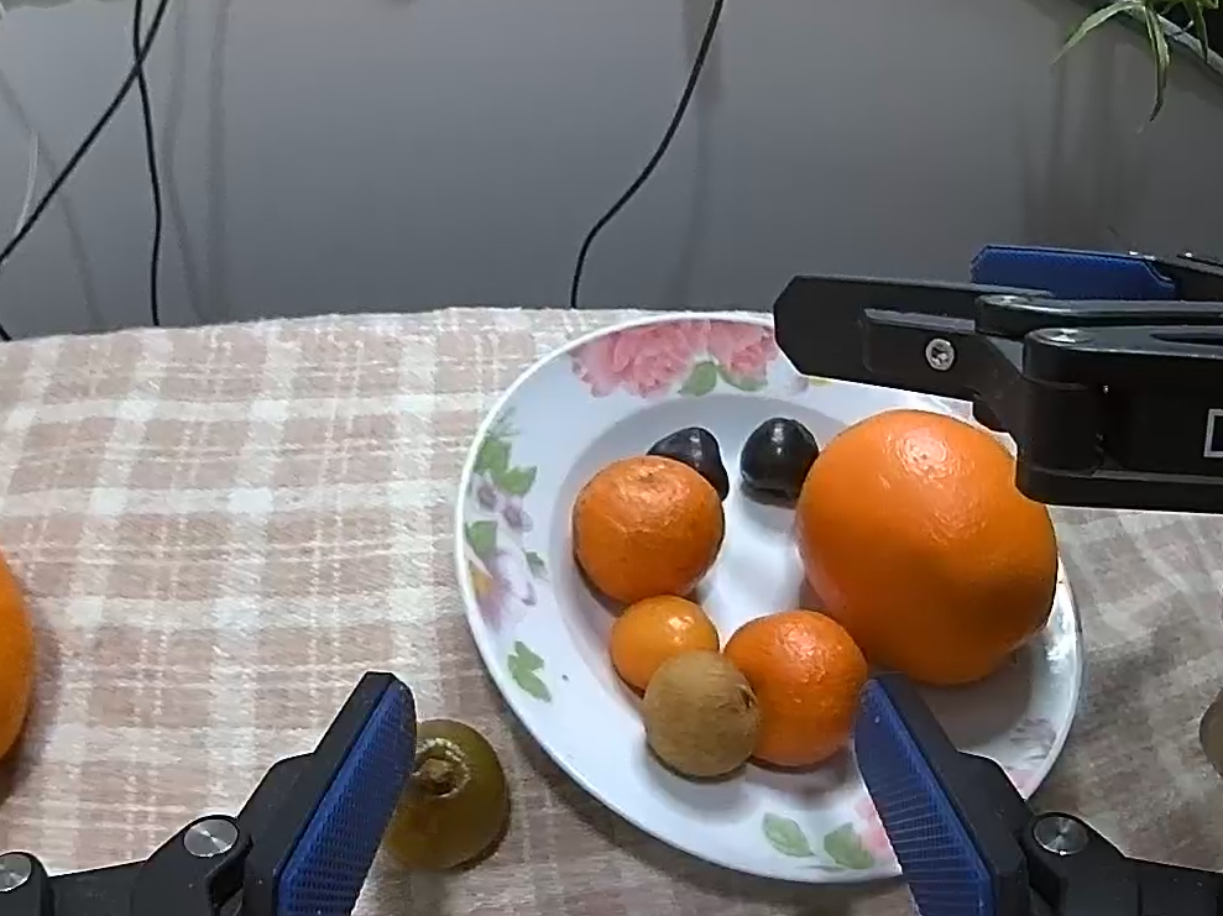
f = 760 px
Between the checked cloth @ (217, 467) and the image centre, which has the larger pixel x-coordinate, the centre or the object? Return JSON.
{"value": "the centre"}
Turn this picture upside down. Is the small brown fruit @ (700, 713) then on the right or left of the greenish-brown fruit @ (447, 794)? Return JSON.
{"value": "left"}
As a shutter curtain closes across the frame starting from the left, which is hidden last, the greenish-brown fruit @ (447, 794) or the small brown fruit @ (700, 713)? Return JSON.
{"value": "the small brown fruit"}
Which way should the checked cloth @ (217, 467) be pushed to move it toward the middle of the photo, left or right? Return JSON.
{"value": "right"}
